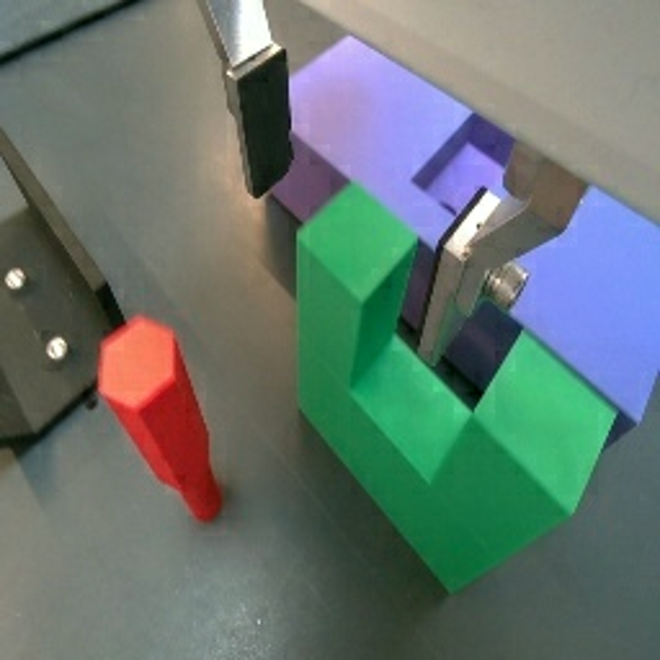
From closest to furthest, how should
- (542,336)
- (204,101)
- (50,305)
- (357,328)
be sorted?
(357,328) → (542,336) → (50,305) → (204,101)

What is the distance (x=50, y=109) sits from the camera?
1.034 ft

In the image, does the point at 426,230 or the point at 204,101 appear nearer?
the point at 426,230

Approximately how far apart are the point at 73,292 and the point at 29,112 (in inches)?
6.30

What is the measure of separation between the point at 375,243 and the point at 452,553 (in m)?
0.099

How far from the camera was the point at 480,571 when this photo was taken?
0.489ft

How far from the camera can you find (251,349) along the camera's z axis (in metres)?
0.232

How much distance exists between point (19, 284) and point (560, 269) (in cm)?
29.3

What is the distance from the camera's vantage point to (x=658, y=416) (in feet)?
0.740

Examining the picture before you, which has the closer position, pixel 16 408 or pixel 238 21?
pixel 238 21

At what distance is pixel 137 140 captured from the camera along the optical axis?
1.000ft

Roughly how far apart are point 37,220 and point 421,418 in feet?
0.833

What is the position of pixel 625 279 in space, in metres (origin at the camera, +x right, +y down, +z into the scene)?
(0.148, -0.018, 0.195)

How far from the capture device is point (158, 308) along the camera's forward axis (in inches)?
9.48

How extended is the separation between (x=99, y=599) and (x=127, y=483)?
0.127ft

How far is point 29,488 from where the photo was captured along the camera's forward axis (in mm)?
193

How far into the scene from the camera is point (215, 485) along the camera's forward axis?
0.600 feet

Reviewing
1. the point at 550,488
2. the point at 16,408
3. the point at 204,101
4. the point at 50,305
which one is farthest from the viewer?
the point at 204,101

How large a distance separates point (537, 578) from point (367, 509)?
0.270 feet

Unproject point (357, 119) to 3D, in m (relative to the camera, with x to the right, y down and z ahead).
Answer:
(0.021, -0.094, 0.240)

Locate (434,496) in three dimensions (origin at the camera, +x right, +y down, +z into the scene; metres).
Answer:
(0.041, 0.046, 0.149)

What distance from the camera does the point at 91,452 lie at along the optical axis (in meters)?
0.202
